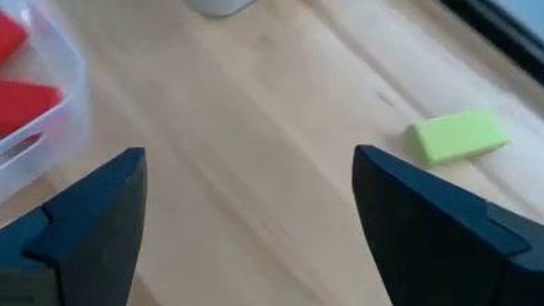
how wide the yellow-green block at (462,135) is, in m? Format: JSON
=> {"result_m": 0.030}
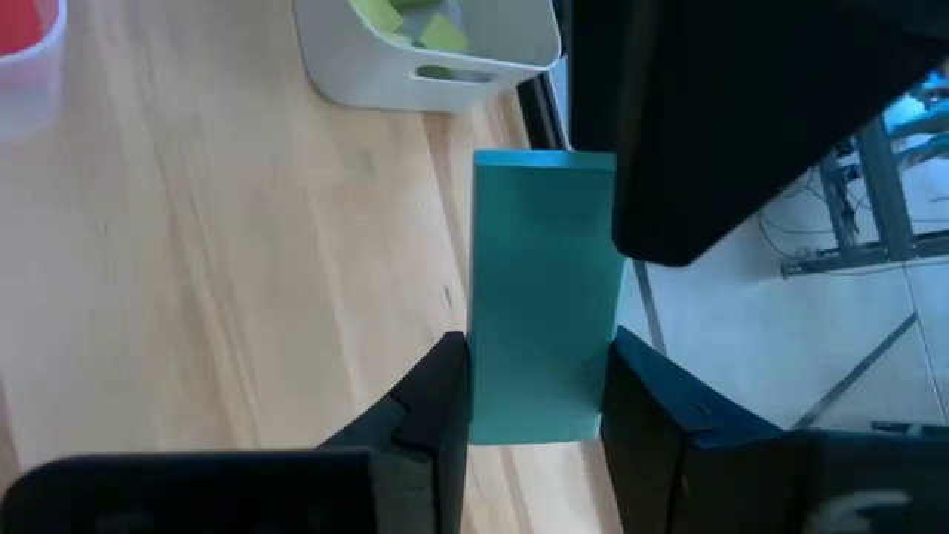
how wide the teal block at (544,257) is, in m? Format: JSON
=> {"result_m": 0.028}
